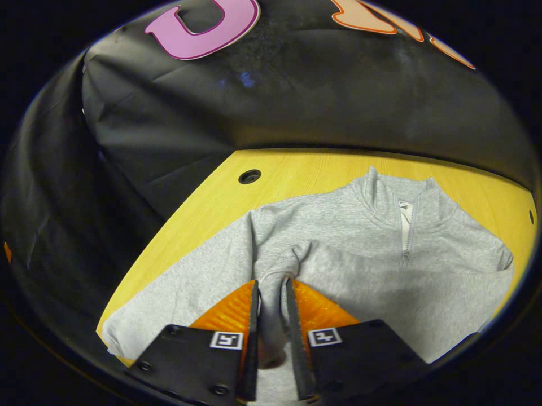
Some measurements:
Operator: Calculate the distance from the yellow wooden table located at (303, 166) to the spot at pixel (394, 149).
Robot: 8.7 in.
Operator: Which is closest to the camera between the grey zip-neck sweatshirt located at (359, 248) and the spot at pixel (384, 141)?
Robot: The grey zip-neck sweatshirt located at (359, 248).
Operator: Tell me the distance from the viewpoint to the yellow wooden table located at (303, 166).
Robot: 15.3 in.
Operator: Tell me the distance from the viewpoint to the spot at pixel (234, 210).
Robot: 13.7 in.
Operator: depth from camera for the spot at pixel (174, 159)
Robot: 19.0 in.
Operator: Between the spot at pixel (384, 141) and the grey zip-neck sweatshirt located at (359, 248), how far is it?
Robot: 11.1 in.
